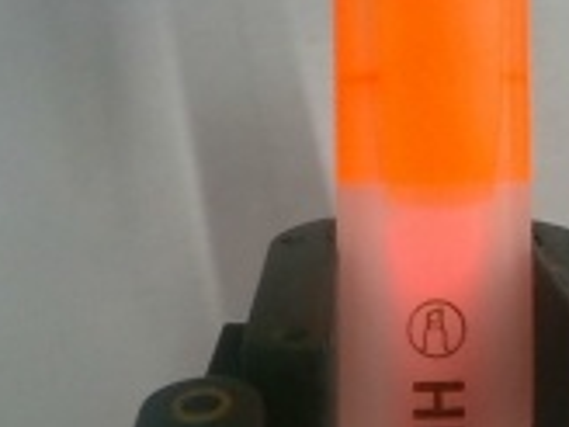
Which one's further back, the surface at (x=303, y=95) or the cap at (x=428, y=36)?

surface at (x=303, y=95)

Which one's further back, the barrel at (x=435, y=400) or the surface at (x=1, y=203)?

surface at (x=1, y=203)

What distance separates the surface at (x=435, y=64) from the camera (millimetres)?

75

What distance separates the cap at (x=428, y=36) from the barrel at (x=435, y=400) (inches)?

1.4

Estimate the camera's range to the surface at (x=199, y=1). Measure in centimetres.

17.6

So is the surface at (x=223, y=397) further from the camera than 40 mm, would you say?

yep

